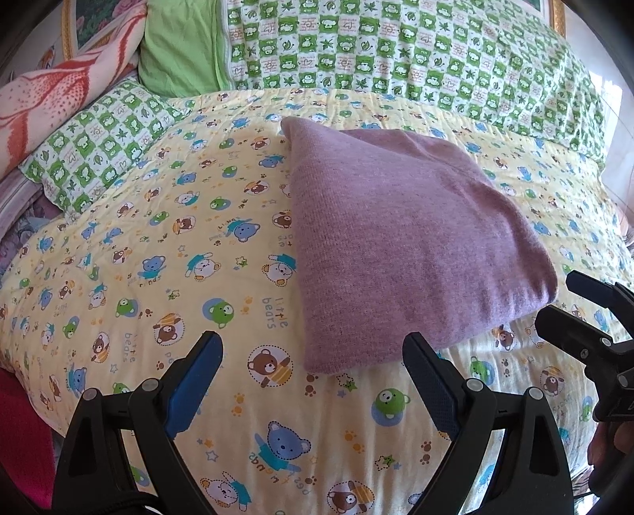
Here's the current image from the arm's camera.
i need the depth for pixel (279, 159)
Somewhere near 34.8 cm.

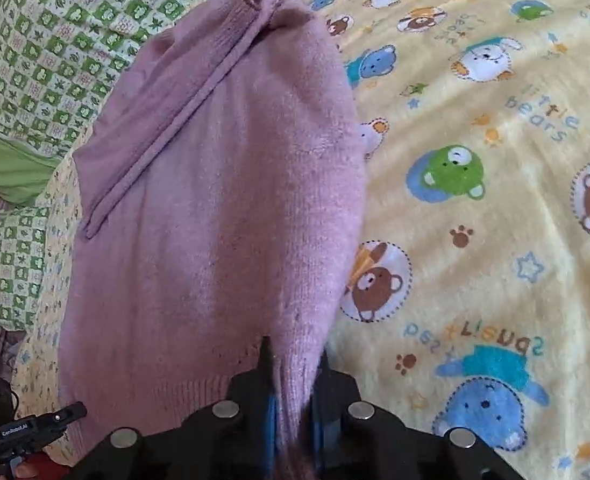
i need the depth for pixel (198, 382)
Somewhere near 13.7 cm.

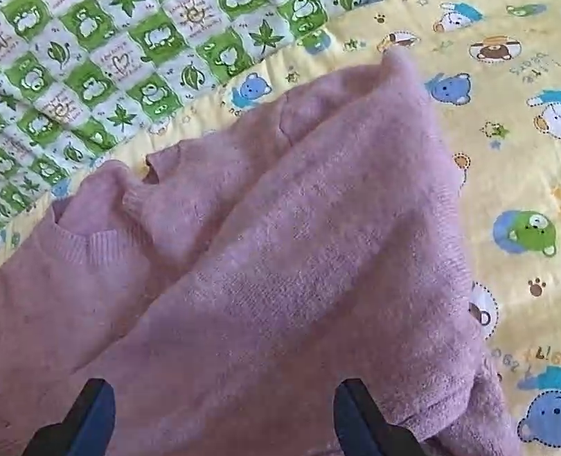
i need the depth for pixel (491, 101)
Somewhere near 19.4 cm.

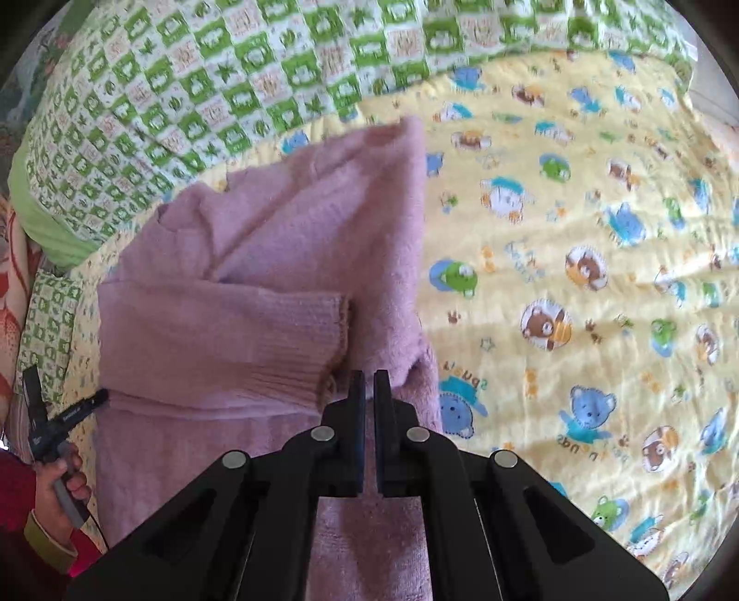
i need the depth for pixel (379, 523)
Somewhere near 11.4 cm.

